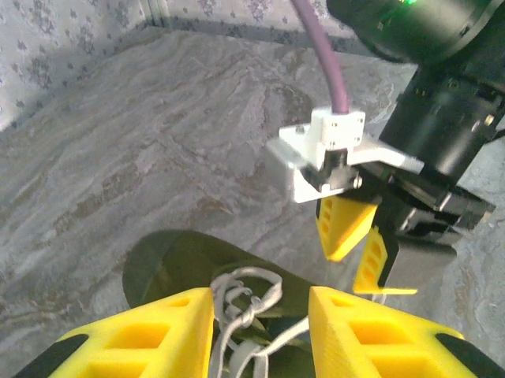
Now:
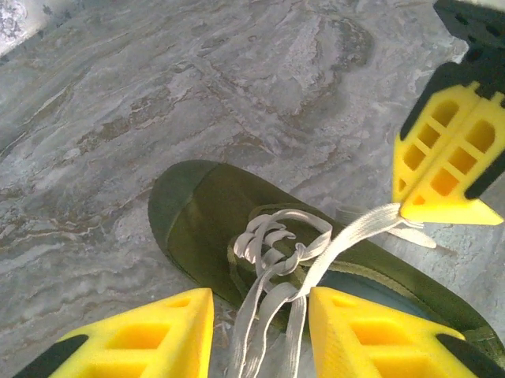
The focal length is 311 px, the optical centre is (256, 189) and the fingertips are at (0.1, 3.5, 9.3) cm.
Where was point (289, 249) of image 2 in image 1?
[245, 304]
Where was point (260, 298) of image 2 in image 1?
[227, 354]
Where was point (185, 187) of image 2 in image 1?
[154, 257]
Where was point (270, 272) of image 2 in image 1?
[231, 328]
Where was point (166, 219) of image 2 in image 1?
[140, 288]
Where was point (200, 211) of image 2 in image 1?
[170, 277]
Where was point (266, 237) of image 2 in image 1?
[226, 295]
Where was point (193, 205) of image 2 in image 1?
[163, 272]
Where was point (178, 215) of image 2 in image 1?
[150, 283]
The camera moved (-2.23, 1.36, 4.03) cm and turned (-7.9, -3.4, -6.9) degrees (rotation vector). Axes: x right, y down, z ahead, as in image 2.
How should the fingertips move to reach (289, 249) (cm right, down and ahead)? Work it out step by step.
Match in image 1: (245, 304)
Lens distortion: small
Without the rotation = (245, 304) rotated by (7.9, 3.4, 6.9) degrees = (253, 256)
Disparity in x = 253 − 289 = -36 px
Pixels from centre = 253 − 256 = -3 px
Depth = (focal length × move right − pixels from centre × move ahead) ÷ disparity = (311 × (-2.23) − (-3) × 4.03) ÷ (-36) = (-693.53 − (-12.09)) ÷ (-36) = -681.44 ÷ (-36) = 18.9 cm
Right of the camera = (x − centre x) × depth ÷ focal length = (289 − 256) × 18.9 ÷ 311 = 2.0 cm
Down from the camera = (y − centre y) × depth ÷ focal length = (249 − 189) × 18.9 ÷ 311 = 3.6 cm
Offset = (right, down, depth) − fingertips = (2.0, 3.6, 18.9) − (0.1, 3.5, 9.3) = (1.9, 0.1, 9.6) cm
Would closing now pinch that exact spot? no
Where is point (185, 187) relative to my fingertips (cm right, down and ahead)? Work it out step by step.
Match in image 1: (154, 257)
Lens distortion: small, but the parallax is too slight for a reliable depth
Depth by eye ≈ 25.2 cm
Right of the camera = (x − centre x) × depth ÷ focal length = (185 − 256) × 25.2 ÷ 311 = -5.8 cm
Down from the camera = (y − centre y) × depth ÷ focal length = (187 − 189) × 25.2 ÷ 311 = -0.2 cm
Offset = (right, down, depth) − fingertips = (-5.8, -0.2, 25.2) − (0.1, 3.5, 9.3) = (-5.9, -3.7, 15.9) cm
Would closing now pinch that exact spot? no
